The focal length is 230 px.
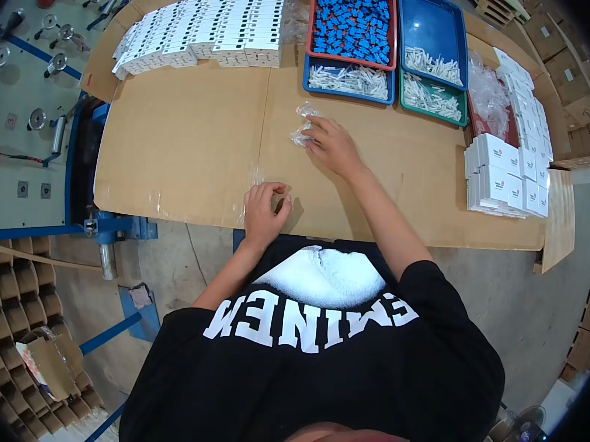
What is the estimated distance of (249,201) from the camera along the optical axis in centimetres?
49.7

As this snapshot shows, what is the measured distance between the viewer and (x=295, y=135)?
1.704 ft

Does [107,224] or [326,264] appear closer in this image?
[326,264]

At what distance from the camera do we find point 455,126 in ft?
1.66

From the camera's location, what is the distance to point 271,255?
49.5cm

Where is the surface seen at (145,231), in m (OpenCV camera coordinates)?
(-0.962, 0.074, 1.236)

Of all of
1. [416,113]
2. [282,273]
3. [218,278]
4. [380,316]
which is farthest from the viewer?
[416,113]

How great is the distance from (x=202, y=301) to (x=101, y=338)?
51.28 inches

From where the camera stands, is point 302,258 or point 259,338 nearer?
point 259,338

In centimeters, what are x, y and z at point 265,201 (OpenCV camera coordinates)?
(-6.2, -4.1, 47.0)

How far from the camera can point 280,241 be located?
533mm

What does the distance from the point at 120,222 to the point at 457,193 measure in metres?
1.64

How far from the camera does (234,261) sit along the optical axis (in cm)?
46.5

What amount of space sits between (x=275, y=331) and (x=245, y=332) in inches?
1.64

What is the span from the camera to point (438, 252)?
120.2 centimetres

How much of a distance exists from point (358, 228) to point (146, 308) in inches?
61.24

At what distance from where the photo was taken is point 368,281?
0.39m

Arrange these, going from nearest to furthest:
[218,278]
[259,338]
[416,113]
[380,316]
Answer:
[259,338], [380,316], [218,278], [416,113]

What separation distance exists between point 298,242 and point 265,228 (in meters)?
0.12

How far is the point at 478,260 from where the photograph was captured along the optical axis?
112.0 centimetres

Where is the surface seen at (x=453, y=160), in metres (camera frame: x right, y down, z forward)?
(0.458, -0.168, 0.514)

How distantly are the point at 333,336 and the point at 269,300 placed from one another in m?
0.11
